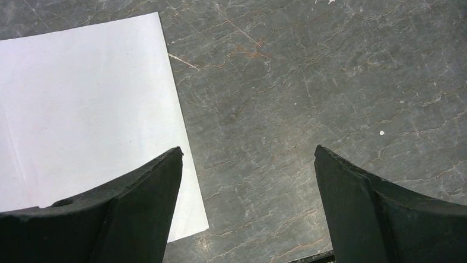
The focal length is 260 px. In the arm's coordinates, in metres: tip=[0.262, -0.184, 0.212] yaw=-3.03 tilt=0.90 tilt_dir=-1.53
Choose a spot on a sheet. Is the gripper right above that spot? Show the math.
Sheet: pixel (86, 110)
Where the gripper would land: (236, 138)
Gap right in the image ≈ -0.194 m
Gap up in the image ≈ 0.037 m
Image right, in the arm's axes = (cos(yaw), sin(yaw)) = (cos(-3.03), sin(-3.03)) = (-0.994, -0.111)
Image up, in the arm's axes = (-sin(yaw), cos(yaw)) = (0.111, -0.994)
Move = gap right * image right + gap up * image up = -0.194 * (-0.994, -0.111) + 0.037 * (0.111, -0.994) = (0.197, -0.015) m
Goal = tip + move = (0.262, -0.184) + (0.197, -0.015) = (0.459, -0.199) m
Length of the move = sqrt(0.197^2 + (-0.015)^2) = 0.198 m
Lined up (within 0.02 m)? 0.198 >= 0.02, so no
